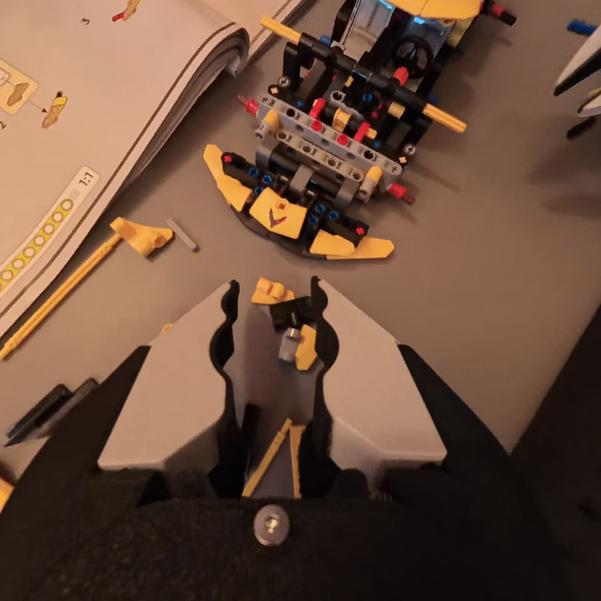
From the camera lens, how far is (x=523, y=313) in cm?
19.1

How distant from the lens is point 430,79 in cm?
20.0

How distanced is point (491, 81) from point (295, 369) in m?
0.241

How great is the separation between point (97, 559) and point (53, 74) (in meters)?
0.246

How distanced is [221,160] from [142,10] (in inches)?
4.30

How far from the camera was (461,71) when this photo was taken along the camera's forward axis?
0.751ft

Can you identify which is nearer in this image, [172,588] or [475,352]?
[172,588]

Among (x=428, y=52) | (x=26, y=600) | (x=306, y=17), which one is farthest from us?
(x=306, y=17)

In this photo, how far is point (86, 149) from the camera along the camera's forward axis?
0.168 meters

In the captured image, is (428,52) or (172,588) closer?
(172,588)

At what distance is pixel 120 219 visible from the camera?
16.1 cm

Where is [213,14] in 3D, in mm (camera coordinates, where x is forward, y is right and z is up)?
(182, -52, 166)

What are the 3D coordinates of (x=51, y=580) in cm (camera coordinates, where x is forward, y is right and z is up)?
(4.0, -3.5, -4.0)

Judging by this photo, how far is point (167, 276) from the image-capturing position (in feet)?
0.552

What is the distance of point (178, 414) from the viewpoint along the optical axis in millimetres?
69

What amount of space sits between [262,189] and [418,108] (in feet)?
0.298

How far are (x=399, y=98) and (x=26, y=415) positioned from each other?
0.804ft

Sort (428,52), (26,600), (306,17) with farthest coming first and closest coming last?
(306,17) → (428,52) → (26,600)

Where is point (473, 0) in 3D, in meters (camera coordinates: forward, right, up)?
(0.152, 0.078, 0.137)

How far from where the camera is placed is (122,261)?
16.7cm

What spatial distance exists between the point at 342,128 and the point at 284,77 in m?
0.043

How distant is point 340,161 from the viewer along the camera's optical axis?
0.178m
